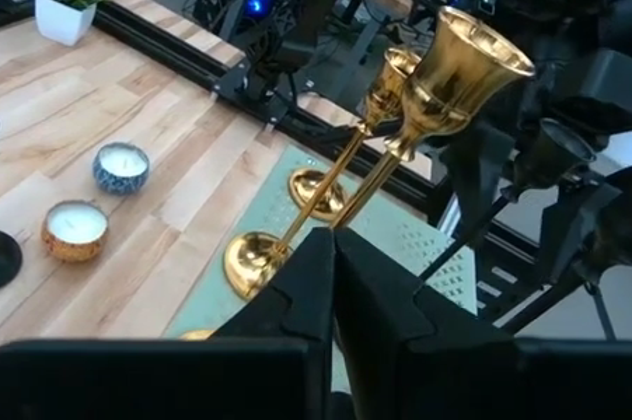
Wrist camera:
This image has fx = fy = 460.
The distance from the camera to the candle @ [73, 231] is 46.3 centimeters.
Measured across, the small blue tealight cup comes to 6.4 centimeters.
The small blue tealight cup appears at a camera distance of 55.5 centimeters.
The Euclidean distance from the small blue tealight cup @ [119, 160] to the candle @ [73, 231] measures 12.0 centimeters.
